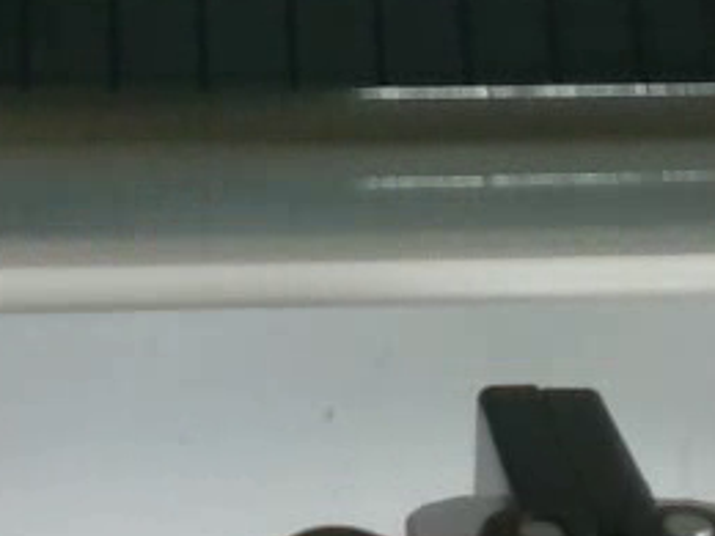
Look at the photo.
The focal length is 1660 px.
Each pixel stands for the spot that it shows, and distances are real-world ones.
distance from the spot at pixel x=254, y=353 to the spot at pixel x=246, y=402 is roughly 14 millimetres
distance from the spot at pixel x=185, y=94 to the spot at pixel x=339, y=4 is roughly 54 millimetres
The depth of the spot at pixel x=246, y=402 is 465 millimetres.
